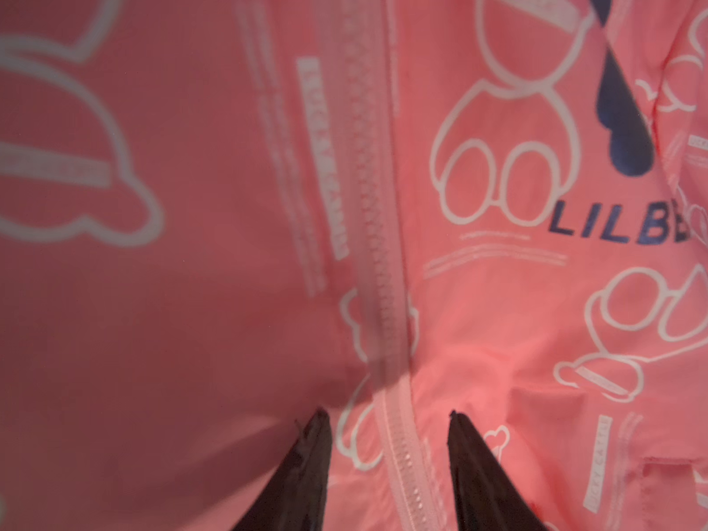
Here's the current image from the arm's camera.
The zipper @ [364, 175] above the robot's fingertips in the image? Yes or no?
Yes.
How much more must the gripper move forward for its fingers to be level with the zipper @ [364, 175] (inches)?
0.7 in forward.
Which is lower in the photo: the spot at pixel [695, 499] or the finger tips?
The spot at pixel [695, 499].
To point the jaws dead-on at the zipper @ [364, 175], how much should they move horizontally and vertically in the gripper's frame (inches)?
0.4 in left / 2.8 in up.
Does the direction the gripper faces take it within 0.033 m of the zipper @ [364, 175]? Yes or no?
No.
